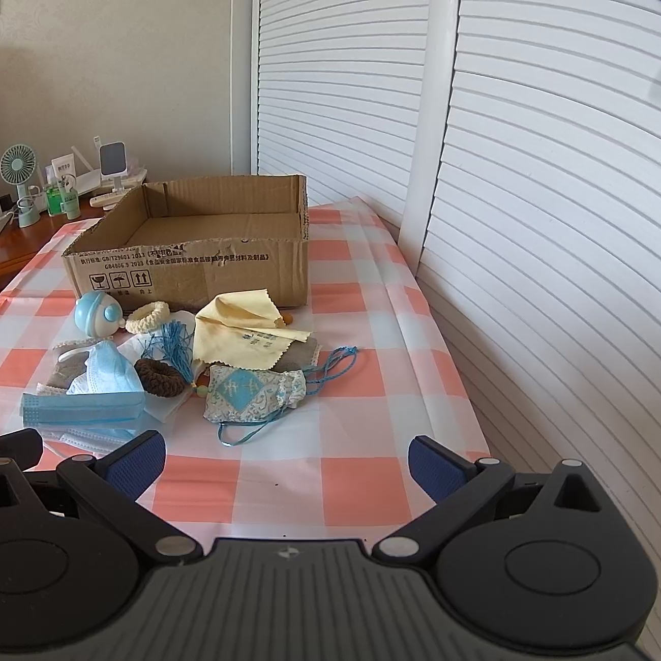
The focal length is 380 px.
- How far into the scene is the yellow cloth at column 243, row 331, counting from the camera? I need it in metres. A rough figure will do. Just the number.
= 0.33
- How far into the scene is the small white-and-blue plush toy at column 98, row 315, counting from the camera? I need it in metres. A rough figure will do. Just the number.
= 0.32
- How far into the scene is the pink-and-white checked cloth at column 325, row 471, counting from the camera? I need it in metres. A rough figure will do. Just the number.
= 0.24
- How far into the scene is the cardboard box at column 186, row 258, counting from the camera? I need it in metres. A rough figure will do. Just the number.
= 0.33
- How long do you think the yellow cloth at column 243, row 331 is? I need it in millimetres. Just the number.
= 103
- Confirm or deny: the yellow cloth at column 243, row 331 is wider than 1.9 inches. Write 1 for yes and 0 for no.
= 1
